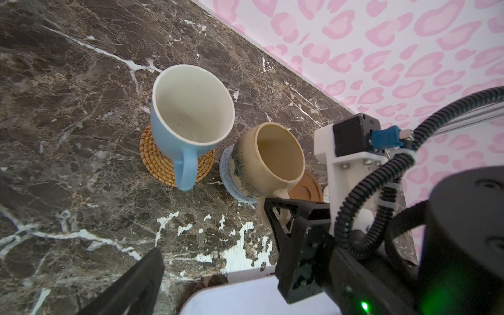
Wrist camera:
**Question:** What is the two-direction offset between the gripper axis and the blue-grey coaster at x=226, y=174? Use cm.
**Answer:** 2.7 centimetres left / 6.4 centimetres down

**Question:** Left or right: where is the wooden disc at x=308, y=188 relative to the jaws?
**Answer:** right

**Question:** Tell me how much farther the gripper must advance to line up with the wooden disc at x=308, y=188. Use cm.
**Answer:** 24.2 centimetres

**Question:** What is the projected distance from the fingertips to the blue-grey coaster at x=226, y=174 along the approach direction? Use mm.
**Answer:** 182 millimetres

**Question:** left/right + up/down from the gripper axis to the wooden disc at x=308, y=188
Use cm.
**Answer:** 13.6 centimetres right / 13.3 centimetres down

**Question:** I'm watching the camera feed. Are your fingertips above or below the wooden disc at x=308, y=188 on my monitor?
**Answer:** below

